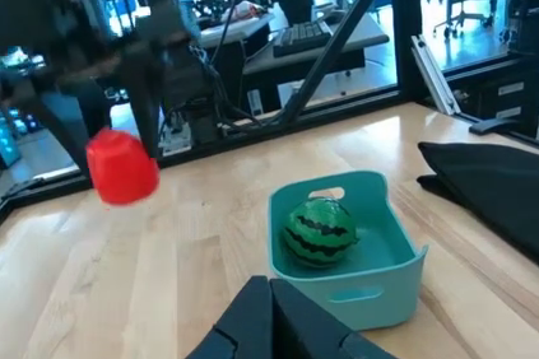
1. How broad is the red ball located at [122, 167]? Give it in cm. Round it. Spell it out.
five centimetres
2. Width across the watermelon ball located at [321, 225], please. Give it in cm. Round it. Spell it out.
six centimetres
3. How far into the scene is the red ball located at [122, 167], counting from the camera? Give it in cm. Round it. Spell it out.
thirty-one centimetres
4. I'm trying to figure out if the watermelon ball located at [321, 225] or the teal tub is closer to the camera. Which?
the teal tub
